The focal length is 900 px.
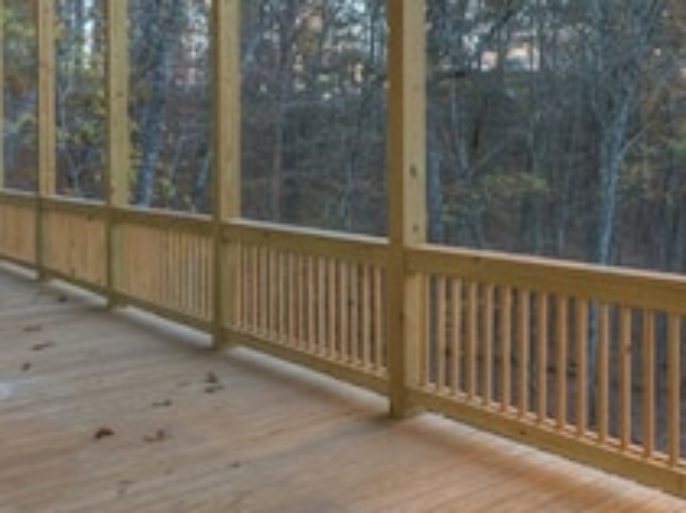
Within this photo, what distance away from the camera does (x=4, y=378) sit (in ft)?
18.0

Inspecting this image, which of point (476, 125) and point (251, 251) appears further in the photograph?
point (476, 125)

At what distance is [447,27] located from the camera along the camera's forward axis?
11.3 metres

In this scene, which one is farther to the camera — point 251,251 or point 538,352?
point 251,251

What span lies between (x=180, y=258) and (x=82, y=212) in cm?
190

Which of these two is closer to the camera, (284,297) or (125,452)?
(125,452)

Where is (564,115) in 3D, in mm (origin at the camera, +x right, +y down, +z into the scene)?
(2763, -1764, 10921)

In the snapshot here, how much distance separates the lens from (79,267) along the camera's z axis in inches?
327

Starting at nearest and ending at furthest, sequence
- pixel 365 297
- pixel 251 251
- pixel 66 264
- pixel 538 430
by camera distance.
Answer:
pixel 538 430
pixel 365 297
pixel 251 251
pixel 66 264

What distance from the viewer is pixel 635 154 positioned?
10336mm

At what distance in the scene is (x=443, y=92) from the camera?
37.9 ft

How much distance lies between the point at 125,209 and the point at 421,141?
362 centimetres

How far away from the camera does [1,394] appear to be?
203 inches

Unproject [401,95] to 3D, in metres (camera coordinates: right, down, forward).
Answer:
(0.28, -0.71, 4.03)

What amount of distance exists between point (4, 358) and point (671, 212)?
7380mm

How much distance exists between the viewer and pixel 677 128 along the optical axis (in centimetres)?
993

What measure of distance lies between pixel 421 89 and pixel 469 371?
1267 millimetres

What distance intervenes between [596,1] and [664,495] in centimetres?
824

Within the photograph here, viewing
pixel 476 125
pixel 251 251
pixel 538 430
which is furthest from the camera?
pixel 476 125

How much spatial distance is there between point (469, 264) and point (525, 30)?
307 inches

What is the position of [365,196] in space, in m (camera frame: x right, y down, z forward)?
(0.41, -0.83, 12.61)

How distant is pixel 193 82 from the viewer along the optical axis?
45.3ft

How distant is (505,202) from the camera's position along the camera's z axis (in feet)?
38.0
